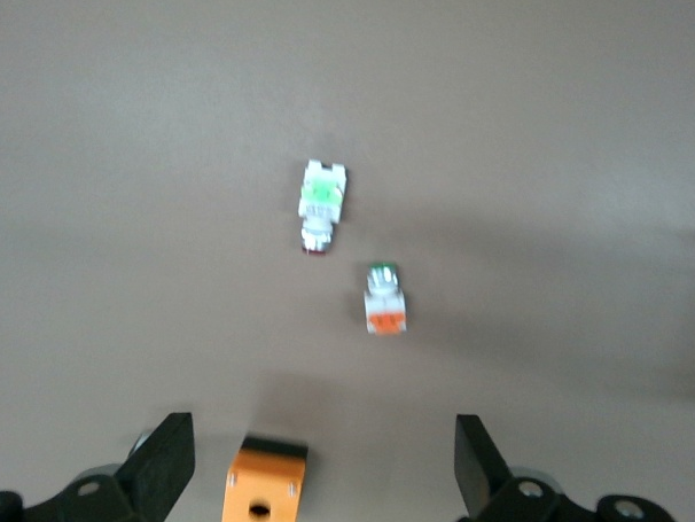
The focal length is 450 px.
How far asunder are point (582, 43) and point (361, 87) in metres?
0.200

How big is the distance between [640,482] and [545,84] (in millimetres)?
430

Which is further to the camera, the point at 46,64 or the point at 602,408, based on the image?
the point at 602,408

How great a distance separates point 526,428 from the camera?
0.464 metres

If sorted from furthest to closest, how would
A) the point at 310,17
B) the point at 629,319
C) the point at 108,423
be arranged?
the point at 108,423 → the point at 629,319 → the point at 310,17

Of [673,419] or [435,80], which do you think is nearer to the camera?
[435,80]

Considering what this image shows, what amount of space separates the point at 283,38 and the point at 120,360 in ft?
1.184

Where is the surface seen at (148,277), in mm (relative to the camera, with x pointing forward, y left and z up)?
(448, 201, -16)

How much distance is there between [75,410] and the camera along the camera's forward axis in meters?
0.478

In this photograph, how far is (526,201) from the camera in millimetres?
422

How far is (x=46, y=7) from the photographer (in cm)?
40.6

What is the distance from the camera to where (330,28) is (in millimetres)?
401

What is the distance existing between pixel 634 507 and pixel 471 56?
1.285 feet

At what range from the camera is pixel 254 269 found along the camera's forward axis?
1.455 feet

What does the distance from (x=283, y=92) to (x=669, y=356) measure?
463mm

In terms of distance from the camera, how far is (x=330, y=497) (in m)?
0.486

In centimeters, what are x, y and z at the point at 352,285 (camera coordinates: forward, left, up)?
(44.3, -0.5, -2.4)

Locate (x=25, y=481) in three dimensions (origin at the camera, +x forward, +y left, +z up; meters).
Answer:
(0.495, 0.362, -0.248)

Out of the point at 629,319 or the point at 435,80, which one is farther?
the point at 629,319

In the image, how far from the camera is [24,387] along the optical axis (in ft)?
1.557

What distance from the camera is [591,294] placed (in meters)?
0.435

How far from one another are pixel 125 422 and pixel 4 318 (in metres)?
0.165

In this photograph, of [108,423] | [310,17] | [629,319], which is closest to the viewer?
[310,17]
